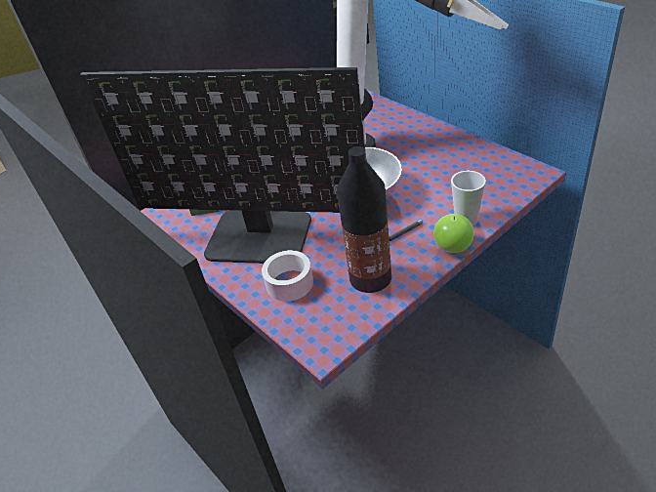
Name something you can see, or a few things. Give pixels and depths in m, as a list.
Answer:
- bottle (364, 224): 1.063 m
- cup (468, 198): 1.229 m
- monitor (234, 146): 1.186 m

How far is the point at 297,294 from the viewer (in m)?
1.190

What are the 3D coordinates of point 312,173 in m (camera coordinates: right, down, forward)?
(-0.030, -0.147, 1.196)

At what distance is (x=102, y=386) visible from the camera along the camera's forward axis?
2.078 metres

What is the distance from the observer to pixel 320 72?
3.412 ft

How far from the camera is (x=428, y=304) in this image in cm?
215.9

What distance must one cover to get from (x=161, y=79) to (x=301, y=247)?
441 mm

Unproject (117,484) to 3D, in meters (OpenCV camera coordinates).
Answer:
(-0.628, 0.714, 1.800)

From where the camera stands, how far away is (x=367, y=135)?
1552mm

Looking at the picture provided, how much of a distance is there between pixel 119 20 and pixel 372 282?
82.0cm

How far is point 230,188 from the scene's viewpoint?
1.264 metres

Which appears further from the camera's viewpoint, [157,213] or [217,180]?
[157,213]

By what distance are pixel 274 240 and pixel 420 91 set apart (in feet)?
2.425

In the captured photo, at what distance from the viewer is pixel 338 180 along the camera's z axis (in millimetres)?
1196

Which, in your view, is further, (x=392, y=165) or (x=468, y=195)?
(x=392, y=165)

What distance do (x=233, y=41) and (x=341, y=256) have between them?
687 millimetres

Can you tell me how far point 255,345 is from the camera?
2.123m
